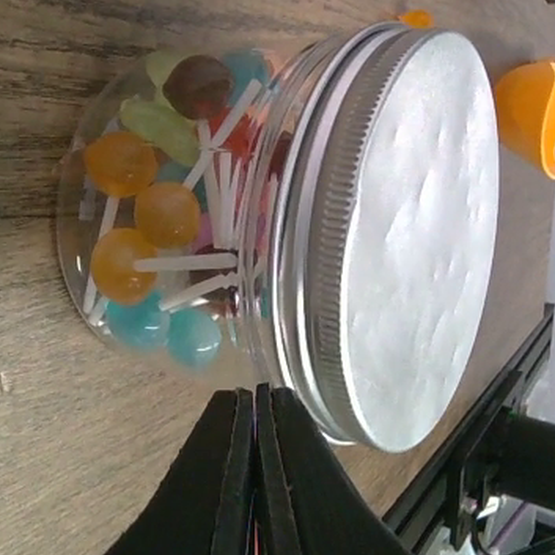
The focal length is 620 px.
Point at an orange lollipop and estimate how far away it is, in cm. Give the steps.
Pixel: (121, 282)
Edges: (123, 228), (123, 304)
Apparent span = 304 - 228 = 76 px
True span ≈ 1.5 cm
Distance = focal length * true span / apparent span = 620 * 1.5 / 76 = 12.2 cm
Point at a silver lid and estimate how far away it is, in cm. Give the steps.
Pixel: (382, 250)
Edges: (356, 440), (412, 30)
Apparent span = sqrt((412 - 356)^2 + (440 - 30)^2) = 414 px
True span ≈ 7.2 cm
Distance = focal length * true span / apparent span = 620 * 7.2 / 414 = 10.8 cm
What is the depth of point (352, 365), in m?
0.10
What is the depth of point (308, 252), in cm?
9.5
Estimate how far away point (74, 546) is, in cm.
14.5
